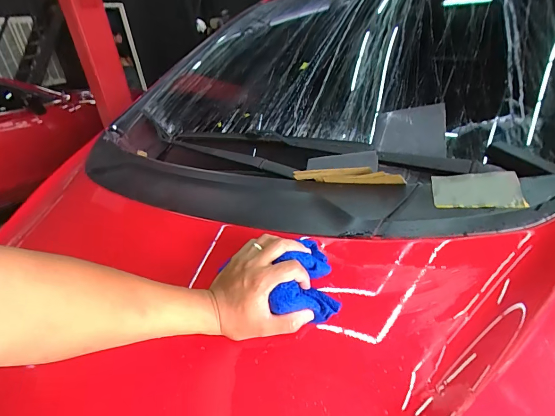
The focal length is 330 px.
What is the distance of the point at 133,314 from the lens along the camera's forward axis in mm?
334

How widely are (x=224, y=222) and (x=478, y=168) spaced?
1.456 ft

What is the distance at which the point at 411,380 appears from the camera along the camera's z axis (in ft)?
1.204

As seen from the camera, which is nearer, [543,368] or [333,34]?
[543,368]

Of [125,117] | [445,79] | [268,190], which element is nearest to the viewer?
[268,190]

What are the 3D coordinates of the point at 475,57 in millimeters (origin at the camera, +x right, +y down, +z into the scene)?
(456, -347, 772)

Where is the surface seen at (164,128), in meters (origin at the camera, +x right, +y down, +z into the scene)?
(-0.390, -0.276, 1.152)

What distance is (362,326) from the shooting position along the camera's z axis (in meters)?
0.413

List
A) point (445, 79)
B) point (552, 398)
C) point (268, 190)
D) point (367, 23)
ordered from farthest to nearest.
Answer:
point (367, 23), point (445, 79), point (268, 190), point (552, 398)

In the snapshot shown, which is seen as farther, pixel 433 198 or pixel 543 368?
pixel 433 198

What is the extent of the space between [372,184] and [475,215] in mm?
161

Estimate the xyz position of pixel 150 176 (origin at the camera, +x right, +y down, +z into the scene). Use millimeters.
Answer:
(-321, -81, 845)

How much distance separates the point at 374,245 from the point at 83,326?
0.367 metres

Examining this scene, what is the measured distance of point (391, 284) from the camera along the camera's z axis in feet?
1.407

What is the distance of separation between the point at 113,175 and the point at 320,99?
0.598 metres

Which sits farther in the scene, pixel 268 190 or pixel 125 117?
pixel 125 117

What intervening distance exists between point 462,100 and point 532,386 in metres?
0.557

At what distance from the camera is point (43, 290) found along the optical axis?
0.897 ft

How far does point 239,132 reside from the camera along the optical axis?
36.07 inches

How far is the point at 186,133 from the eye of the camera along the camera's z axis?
1.024m

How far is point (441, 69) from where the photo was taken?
78.8 cm

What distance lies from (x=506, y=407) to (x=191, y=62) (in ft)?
4.985

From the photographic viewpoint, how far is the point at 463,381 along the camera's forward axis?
34.9cm
